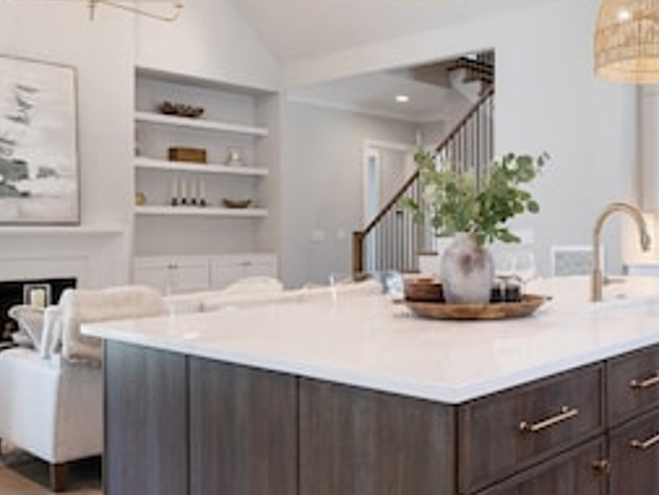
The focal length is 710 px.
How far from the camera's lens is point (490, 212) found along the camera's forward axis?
2209 millimetres

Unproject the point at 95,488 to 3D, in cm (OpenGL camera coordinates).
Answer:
(-104, -114, -384)

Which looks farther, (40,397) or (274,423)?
(40,397)

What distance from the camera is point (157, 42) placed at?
8.28 meters

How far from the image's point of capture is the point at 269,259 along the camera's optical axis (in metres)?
9.37

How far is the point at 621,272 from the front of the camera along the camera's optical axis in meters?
5.53

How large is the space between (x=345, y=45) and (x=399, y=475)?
24.4 feet

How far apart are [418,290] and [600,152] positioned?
387 cm

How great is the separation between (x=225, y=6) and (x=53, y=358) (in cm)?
596

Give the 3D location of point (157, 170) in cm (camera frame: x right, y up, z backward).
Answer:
(-182, 89, -890)

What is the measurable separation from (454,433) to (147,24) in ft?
25.1

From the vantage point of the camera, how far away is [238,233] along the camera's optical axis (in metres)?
9.53

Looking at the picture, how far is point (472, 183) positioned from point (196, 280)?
6.84 meters

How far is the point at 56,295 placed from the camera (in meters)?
7.66

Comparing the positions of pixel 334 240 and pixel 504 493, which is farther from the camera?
pixel 334 240

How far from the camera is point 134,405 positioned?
228 centimetres

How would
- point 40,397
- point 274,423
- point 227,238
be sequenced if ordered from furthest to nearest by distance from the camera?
1. point 227,238
2. point 40,397
3. point 274,423

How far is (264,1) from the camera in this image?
27.9ft

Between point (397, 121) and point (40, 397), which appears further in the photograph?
point (397, 121)

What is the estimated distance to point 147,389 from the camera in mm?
2214

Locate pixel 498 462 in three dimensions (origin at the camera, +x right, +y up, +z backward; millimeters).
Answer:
(343, -432, -1396)

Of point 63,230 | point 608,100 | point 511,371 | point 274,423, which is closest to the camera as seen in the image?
point 511,371

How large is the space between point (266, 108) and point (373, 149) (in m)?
1.72
